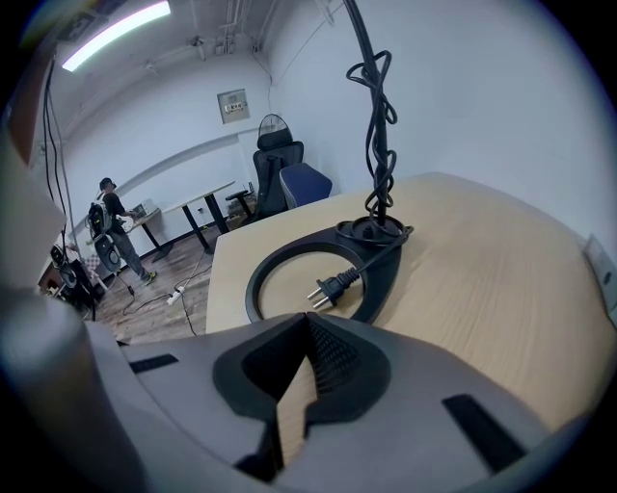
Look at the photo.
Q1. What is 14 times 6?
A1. 14 times 6 is 84.

Q2. How far back from point (416, 224) is point (187, 266) along the optical axis? Answer in centimeters.
A2. 136.4cm

Q3. Which object, the plug at (328, 287) or point (177, 246), has more distance to the camera?
A3. Point (177, 246)

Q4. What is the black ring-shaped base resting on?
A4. The black ring-shaped base is on the light wooden table.

Q5. Give me the direct distance from point (399, 194) to point (211, 318). Answer in centimeters.
A5. 48.4cm

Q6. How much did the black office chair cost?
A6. The photo can't tell me what the chair cost.

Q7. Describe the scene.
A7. A gripper reaches over a light wooden table toward a black ring-shaped base with a pole wrapped in a dark cord. Behind the table are some chairs and another desk in a room with pale walls and a wood-look floor. A person wearing a cap and a backpack stands on the left side of the room.

